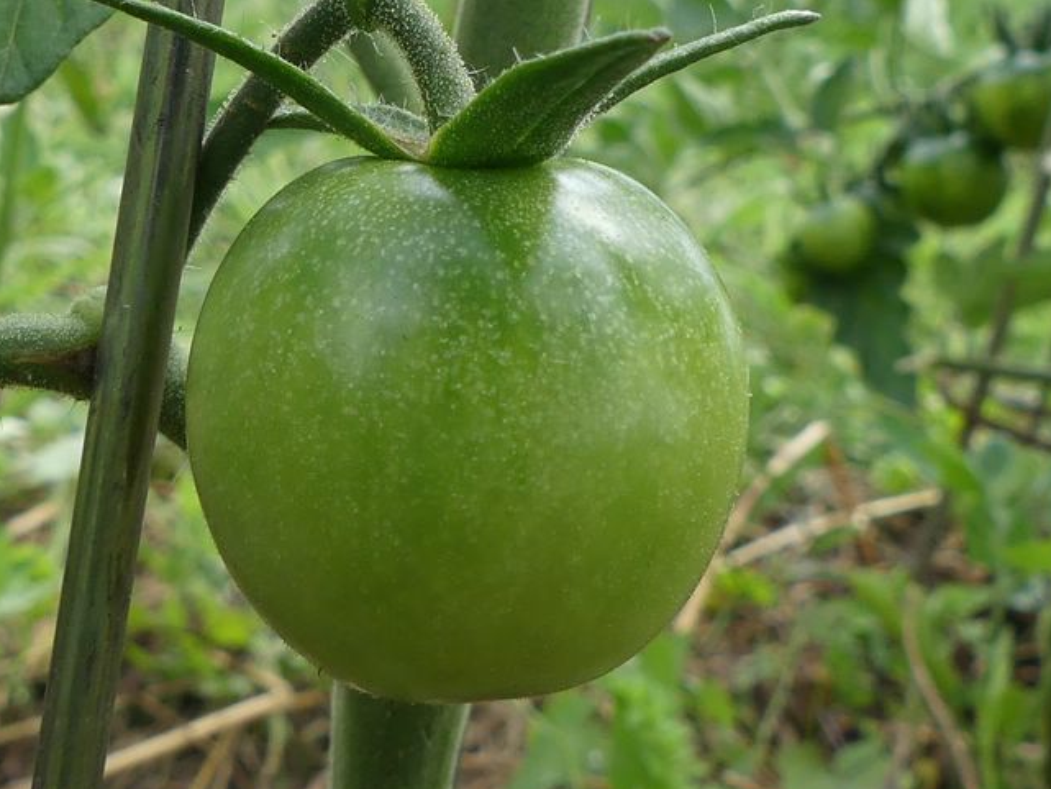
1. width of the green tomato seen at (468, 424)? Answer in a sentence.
It measures about 59 millimetres.
